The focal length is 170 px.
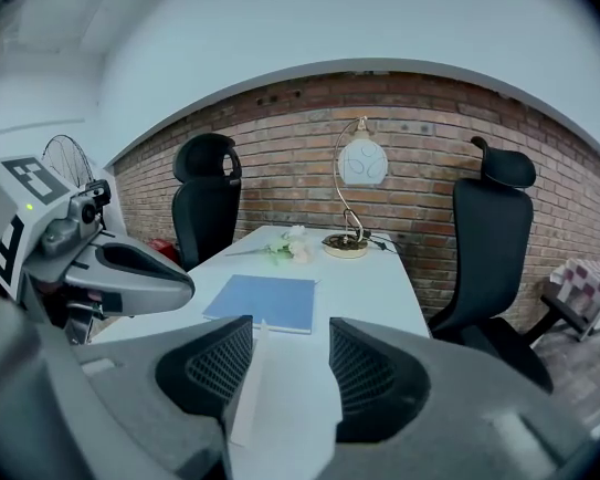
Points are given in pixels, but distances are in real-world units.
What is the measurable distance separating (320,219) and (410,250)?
0.44m

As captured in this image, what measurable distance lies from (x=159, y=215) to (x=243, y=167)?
1.02 metres

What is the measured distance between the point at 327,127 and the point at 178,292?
754 mm

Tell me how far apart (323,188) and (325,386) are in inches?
27.20

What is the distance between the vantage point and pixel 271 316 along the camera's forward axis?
0.28m

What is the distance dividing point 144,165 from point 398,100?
6.090 feet

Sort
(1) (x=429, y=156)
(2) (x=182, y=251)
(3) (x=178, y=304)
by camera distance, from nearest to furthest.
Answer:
(3) (x=178, y=304), (2) (x=182, y=251), (1) (x=429, y=156)

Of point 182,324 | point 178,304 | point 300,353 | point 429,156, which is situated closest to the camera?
point 178,304

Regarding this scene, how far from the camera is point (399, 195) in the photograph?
63.6 cm

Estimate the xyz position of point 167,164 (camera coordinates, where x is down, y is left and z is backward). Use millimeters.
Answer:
(-556, 969, -963)

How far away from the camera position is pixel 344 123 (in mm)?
597

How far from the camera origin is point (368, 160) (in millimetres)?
362

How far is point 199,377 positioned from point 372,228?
77.1cm

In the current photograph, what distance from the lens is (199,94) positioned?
1.911 ft

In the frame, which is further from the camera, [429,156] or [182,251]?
[429,156]

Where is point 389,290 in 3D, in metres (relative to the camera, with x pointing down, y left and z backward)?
(0.115, -0.204, -0.351)

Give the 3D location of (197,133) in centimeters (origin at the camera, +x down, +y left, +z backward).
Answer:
(-64.4, 61.5, -80.5)

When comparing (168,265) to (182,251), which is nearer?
(168,265)

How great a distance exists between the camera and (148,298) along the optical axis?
95mm

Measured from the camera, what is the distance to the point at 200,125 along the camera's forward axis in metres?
0.78

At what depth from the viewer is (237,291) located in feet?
1.15

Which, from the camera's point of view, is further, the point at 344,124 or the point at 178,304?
the point at 344,124

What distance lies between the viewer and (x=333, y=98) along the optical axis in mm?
569
